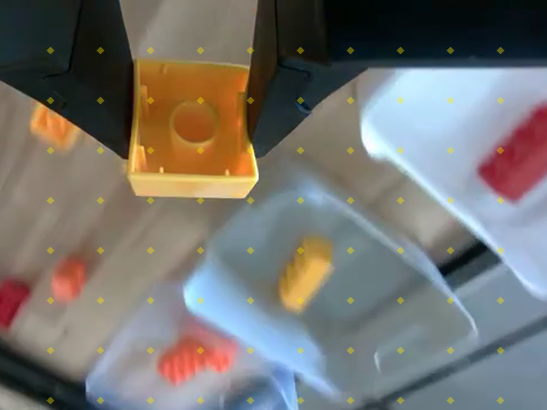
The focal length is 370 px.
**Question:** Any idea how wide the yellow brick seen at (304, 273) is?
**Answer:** About 36 mm

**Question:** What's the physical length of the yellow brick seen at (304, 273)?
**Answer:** About 73 mm

